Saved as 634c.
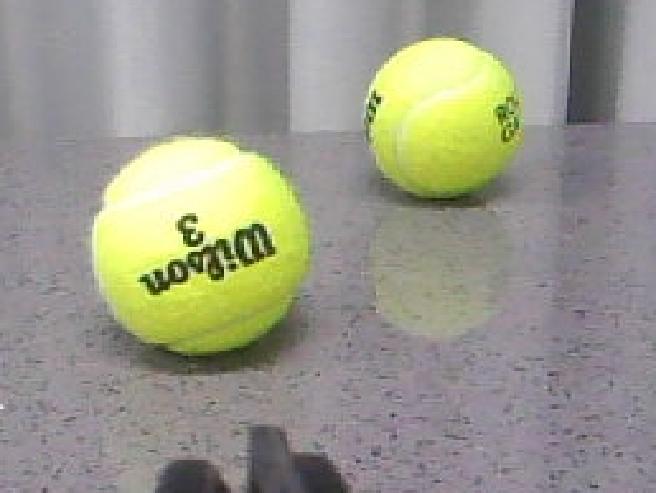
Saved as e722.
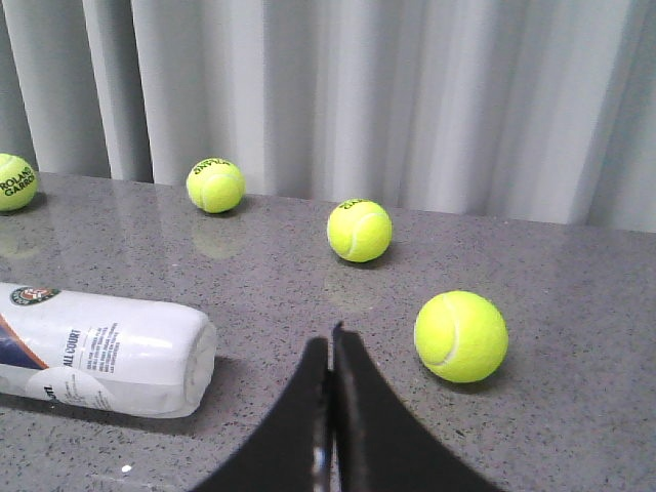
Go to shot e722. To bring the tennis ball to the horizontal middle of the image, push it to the left.
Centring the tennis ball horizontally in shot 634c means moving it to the right.
